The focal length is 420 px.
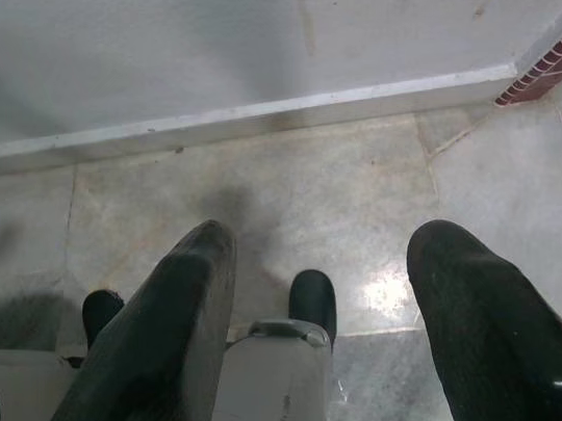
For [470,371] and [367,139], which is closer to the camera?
[470,371]

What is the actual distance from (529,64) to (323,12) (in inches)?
12.42

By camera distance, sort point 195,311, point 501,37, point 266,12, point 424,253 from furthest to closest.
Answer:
point 501,37 → point 266,12 → point 424,253 → point 195,311

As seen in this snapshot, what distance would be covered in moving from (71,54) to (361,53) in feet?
1.03

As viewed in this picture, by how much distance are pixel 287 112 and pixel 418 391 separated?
465 mm

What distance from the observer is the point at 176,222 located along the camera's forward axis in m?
0.70

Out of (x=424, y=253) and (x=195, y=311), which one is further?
(x=424, y=253)

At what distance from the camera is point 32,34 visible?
0.39 metres

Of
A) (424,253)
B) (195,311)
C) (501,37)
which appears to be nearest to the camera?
(195,311)

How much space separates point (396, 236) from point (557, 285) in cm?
25.8

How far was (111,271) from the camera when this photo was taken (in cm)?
70.3

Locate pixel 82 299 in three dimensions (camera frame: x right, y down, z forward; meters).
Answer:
(-0.329, 0.149, 0.703)

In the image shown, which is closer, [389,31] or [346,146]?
[389,31]

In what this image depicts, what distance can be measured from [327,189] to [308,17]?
316 millimetres

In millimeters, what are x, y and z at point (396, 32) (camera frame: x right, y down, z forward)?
(126, -195, 462)

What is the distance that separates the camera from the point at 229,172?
0.70 m

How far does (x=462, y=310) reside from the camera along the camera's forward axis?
0.241ft

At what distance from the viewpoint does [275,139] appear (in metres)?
0.70

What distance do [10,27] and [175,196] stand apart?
0.36 metres

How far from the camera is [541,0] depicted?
43.6 cm

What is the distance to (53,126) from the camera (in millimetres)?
587

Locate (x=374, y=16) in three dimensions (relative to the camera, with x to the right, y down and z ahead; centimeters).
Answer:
(9.4, -19.7, 42.7)

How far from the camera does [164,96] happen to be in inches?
21.18
